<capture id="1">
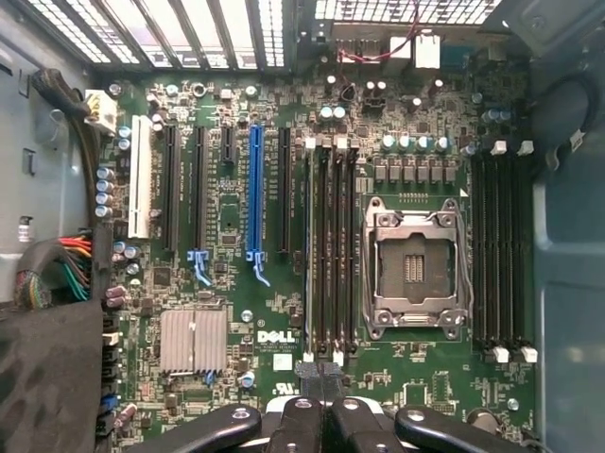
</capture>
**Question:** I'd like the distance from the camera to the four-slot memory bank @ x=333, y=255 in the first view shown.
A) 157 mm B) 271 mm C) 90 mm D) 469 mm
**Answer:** B

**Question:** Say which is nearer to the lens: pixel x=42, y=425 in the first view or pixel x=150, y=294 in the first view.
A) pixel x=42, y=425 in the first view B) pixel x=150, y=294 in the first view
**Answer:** A

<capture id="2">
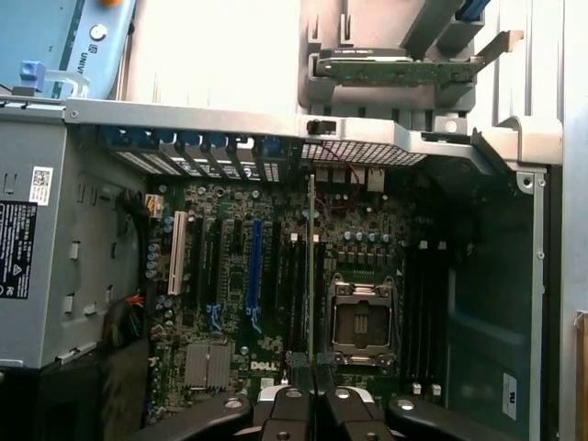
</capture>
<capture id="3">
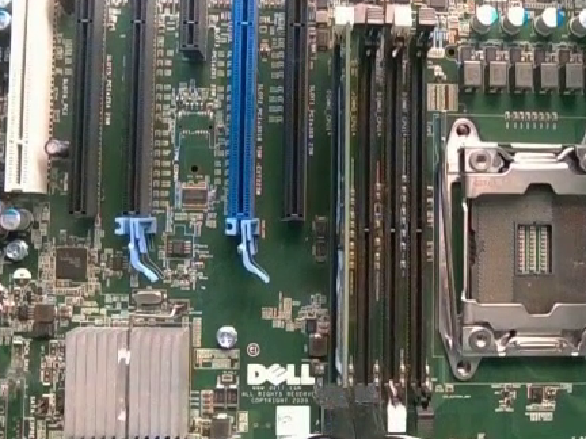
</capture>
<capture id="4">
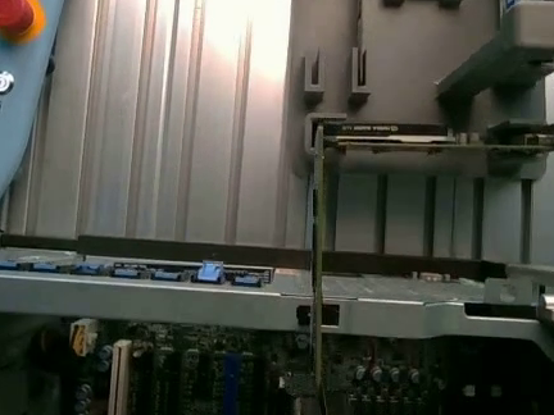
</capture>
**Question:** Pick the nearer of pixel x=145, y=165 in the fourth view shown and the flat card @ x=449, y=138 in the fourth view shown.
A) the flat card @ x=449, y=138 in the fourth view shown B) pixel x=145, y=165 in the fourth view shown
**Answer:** A

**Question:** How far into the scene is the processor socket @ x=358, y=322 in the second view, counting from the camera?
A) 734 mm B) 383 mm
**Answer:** B

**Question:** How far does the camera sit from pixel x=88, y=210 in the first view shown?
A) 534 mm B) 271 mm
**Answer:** B

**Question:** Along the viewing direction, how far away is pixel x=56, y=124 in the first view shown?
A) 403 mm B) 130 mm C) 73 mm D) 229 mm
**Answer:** D

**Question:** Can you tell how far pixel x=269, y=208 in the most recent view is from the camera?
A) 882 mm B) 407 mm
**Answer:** B

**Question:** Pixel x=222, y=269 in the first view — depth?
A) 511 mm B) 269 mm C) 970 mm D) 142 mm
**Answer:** B

